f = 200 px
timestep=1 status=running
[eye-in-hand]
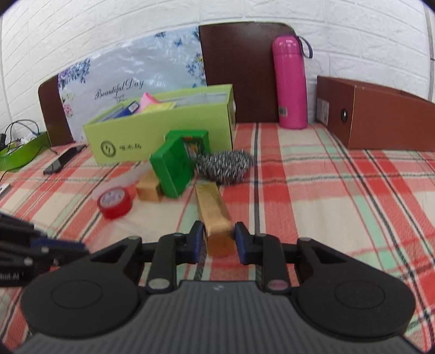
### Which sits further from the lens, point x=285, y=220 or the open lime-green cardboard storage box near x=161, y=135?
the open lime-green cardboard storage box near x=161, y=135

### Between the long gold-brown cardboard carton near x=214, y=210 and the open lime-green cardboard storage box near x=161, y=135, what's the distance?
approx. 21.0 cm

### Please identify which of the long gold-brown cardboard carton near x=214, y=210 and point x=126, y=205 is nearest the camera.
the long gold-brown cardboard carton near x=214, y=210

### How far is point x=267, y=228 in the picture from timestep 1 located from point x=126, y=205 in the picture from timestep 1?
approx. 16.8 cm

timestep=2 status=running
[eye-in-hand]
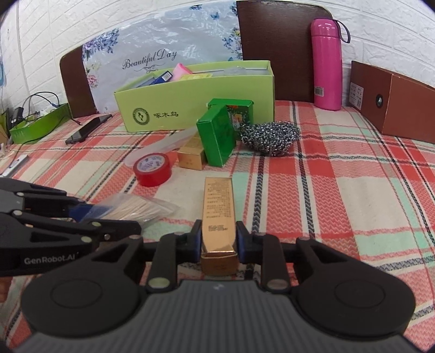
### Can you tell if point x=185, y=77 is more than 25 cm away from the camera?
yes

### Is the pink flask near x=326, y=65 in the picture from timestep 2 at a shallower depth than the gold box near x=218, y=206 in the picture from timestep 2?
no

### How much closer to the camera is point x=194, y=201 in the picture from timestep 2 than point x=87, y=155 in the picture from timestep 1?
20.8 cm

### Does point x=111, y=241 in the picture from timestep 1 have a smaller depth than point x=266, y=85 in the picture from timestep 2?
yes

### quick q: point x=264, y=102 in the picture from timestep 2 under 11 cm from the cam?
no

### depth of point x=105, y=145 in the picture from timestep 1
approx. 33.3 cm

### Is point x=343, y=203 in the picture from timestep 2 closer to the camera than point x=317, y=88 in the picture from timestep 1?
yes

